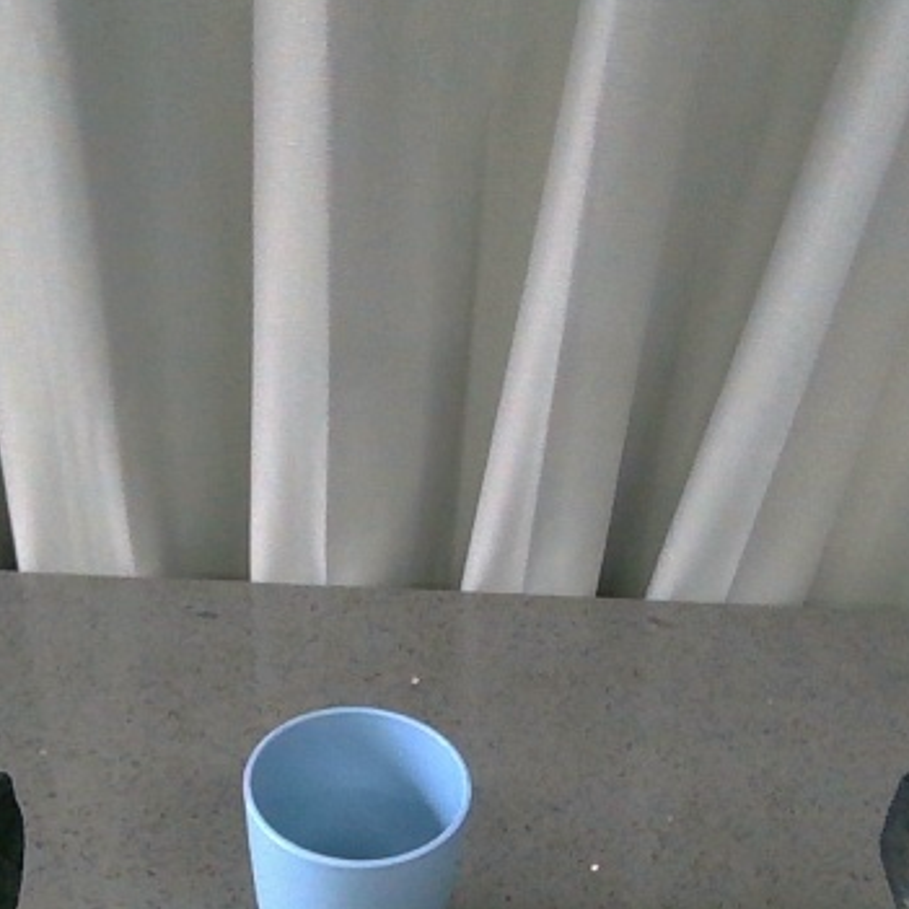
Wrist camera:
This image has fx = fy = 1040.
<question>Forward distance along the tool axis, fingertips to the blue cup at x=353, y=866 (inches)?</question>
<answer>6.2</answer>
